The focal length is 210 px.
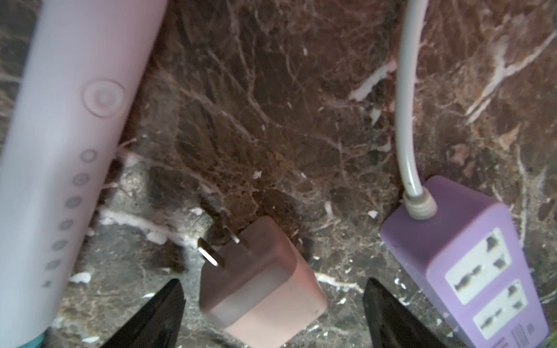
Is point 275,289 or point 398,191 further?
point 398,191

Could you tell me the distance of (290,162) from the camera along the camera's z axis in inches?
3.94

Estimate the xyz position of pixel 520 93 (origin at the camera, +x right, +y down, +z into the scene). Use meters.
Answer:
(0.137, -0.042, 0.124)

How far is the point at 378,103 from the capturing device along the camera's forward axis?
10.2 cm

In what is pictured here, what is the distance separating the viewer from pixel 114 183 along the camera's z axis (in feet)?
0.27

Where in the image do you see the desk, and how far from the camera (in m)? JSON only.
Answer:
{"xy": [286, 98], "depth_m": 0.090}

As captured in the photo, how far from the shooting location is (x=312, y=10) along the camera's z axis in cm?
8.2

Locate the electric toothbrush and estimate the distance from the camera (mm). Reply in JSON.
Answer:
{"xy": [54, 149], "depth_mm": 57}

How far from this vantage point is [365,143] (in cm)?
10.8

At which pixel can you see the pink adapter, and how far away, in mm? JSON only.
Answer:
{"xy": [262, 287], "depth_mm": 84}

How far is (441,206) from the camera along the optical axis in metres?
0.11

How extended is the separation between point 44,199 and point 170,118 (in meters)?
0.04

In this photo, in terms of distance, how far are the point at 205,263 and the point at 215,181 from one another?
1.47 inches

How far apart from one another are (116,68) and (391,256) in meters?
0.16

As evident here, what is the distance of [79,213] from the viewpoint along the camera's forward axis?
6.7cm

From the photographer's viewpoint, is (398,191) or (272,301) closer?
(272,301)

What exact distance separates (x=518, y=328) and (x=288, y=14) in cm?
22.7

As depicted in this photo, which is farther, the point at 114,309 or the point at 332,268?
the point at 332,268

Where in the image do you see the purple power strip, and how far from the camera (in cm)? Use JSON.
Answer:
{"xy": [467, 264], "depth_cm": 10.9}

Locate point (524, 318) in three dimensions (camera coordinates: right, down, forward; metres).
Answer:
(0.158, 0.087, 0.146)

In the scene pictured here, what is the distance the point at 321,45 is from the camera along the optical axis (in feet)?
0.28
